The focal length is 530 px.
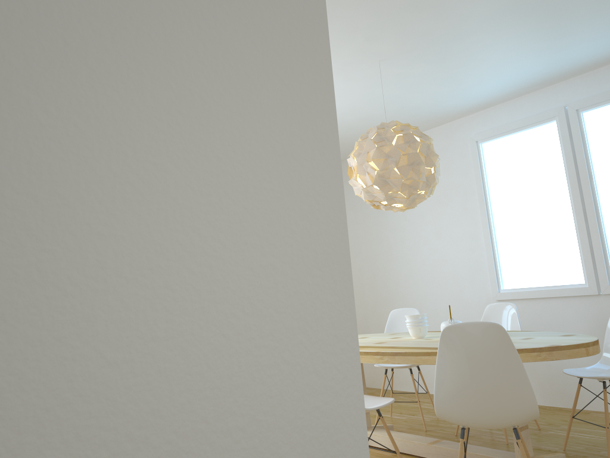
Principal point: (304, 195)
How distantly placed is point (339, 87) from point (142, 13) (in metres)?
4.01

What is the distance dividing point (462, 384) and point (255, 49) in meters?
2.20

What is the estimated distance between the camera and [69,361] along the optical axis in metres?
0.28

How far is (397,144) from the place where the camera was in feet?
11.2

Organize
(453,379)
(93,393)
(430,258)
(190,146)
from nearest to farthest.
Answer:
(93,393), (190,146), (453,379), (430,258)

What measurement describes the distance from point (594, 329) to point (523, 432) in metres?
1.73

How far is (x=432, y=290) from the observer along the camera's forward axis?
17.9 ft

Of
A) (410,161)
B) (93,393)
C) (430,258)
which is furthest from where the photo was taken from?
(430,258)

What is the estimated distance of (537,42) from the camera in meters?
3.74

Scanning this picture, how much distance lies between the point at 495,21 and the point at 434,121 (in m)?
1.99

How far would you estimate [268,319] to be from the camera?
360 mm

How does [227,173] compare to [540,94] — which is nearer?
[227,173]

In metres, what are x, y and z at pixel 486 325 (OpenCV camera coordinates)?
(0.76, 0.54, 2.21)

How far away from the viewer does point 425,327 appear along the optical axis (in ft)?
11.7

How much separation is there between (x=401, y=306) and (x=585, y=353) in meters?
3.18

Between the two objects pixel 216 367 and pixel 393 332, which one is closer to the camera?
pixel 216 367

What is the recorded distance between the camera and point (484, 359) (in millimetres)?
2218

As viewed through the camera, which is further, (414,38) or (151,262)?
(414,38)

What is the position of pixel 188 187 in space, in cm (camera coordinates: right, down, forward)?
(-8, -1, 34)

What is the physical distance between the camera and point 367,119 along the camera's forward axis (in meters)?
5.11

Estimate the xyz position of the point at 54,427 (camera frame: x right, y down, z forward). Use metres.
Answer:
(-0.13, 0.12, 0.27)

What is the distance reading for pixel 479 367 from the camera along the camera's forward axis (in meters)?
2.23

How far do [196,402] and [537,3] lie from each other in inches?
138
